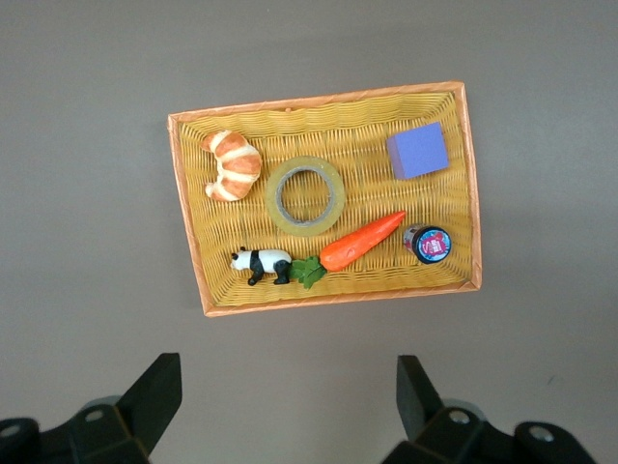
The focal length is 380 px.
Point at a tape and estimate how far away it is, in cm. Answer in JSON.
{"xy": [273, 199], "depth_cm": 51.7}
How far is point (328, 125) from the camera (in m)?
0.540
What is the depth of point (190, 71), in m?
0.545
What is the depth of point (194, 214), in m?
0.527
